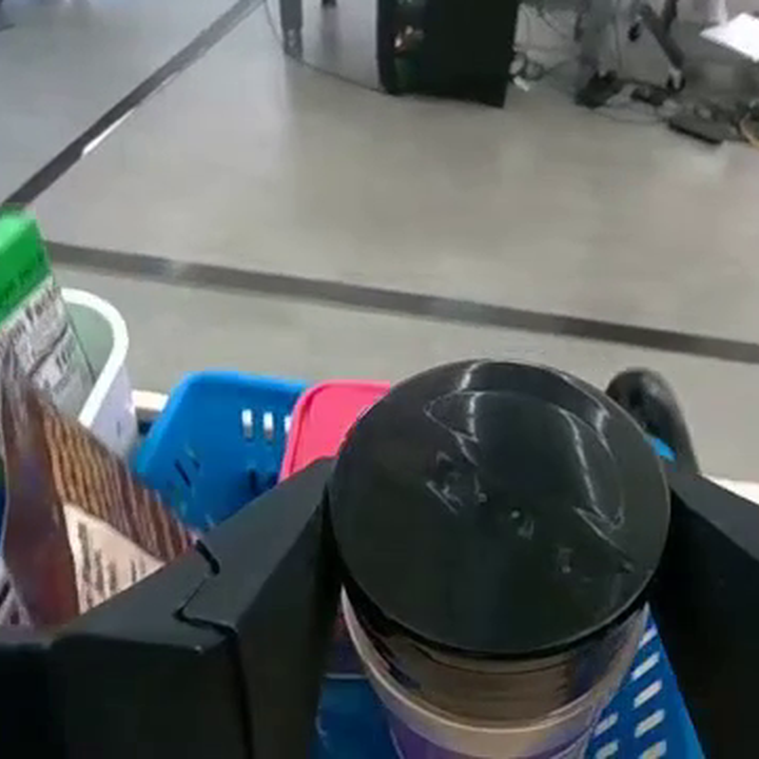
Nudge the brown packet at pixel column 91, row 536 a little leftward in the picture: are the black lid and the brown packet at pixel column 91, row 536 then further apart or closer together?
Further apart

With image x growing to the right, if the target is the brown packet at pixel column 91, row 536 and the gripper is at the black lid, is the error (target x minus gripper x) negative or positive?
Negative

